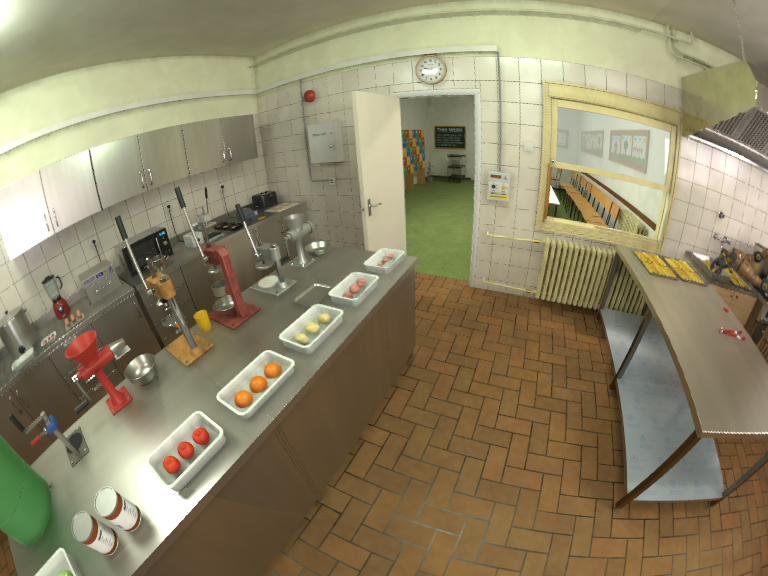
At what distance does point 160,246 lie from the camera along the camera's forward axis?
84.90 inches

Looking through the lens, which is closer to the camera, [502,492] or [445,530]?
[445,530]

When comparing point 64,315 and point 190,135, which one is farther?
point 190,135

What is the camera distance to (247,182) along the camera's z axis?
3408mm

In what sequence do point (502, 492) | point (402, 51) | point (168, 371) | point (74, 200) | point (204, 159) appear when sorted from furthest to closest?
point (204, 159) → point (402, 51) → point (74, 200) → point (502, 492) → point (168, 371)

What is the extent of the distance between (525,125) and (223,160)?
302.3 centimetres

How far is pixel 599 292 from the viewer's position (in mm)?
2324

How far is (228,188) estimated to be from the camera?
124.49 inches

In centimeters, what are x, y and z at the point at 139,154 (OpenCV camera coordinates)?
(-216.1, -118.0, 178.1)

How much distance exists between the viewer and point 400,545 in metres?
1.05

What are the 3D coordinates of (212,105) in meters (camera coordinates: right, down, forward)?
(-2.014, -2.144, 2.588)

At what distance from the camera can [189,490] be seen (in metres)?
0.58

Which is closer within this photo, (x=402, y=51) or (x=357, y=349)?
(x=357, y=349)

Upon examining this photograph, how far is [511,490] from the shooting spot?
1243 mm

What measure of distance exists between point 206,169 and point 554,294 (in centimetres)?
373.6

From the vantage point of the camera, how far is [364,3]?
1792mm

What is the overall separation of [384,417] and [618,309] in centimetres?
249.0

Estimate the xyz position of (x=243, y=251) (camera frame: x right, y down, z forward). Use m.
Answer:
(-1.472, -0.382, 2.836)

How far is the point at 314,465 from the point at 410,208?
18.550 feet

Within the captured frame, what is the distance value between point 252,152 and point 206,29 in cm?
158.2

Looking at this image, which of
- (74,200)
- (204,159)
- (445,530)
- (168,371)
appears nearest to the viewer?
(168,371)

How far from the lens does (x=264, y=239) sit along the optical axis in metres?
3.08

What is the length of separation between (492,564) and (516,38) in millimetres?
3634
